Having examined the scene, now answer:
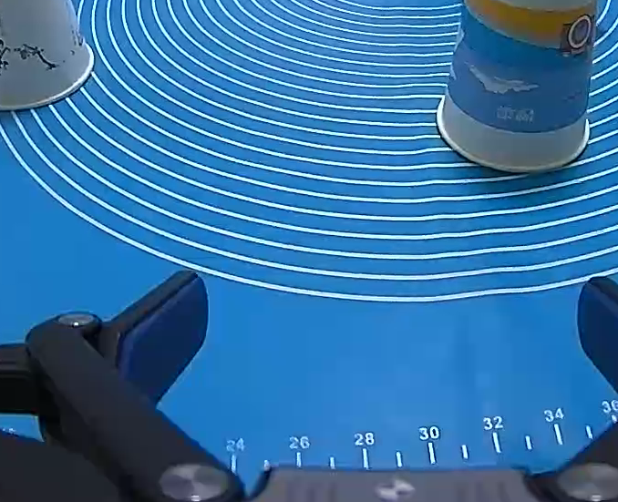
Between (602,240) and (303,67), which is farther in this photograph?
(303,67)

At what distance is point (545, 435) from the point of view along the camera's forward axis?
0.191 m

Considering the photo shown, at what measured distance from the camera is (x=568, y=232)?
243 millimetres

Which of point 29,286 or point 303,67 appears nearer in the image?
point 29,286

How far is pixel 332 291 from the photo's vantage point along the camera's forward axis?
236 mm

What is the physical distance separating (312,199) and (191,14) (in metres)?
0.170

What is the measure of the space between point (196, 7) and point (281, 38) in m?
0.065

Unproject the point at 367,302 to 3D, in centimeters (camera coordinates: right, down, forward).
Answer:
(2.0, 1.8, 23.2)

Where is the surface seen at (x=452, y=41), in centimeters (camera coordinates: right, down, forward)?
(7.4, -10.8, 33.7)

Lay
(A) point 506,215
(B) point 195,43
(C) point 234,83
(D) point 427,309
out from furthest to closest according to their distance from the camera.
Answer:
(B) point 195,43
(C) point 234,83
(A) point 506,215
(D) point 427,309

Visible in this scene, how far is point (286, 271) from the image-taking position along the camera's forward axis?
0.243m

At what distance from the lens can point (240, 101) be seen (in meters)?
0.313

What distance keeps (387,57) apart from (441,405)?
0.632 ft

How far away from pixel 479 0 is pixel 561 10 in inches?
1.21

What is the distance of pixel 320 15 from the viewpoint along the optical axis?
1.189ft

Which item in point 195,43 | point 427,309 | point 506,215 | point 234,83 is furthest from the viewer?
point 195,43

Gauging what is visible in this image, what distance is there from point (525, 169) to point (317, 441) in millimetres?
140

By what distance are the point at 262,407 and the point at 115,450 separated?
5.46 inches

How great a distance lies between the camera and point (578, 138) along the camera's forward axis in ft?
0.860

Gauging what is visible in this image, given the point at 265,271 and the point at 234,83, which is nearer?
the point at 265,271

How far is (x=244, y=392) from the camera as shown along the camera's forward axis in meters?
0.212

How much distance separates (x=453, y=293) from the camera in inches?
9.09

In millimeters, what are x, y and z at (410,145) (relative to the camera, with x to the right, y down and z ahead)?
(43, -44, 283)
